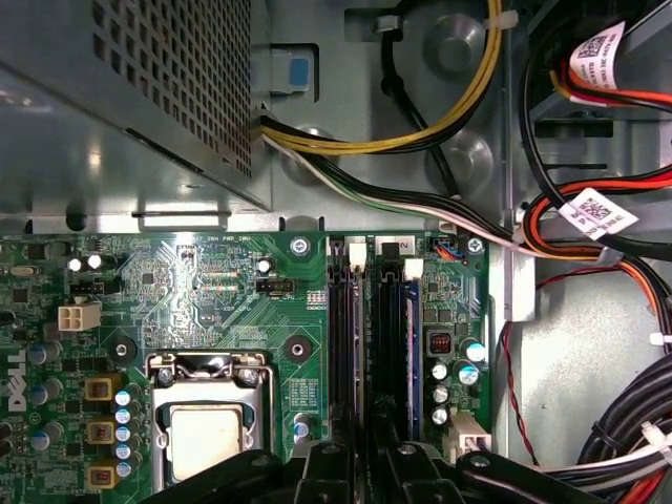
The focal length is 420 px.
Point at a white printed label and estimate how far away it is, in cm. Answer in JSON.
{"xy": [593, 58], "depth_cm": 11.4}
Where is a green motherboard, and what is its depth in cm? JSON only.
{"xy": [110, 315], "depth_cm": 17.5}
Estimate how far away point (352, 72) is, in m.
0.18
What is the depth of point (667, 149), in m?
0.18
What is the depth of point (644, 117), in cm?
17.2
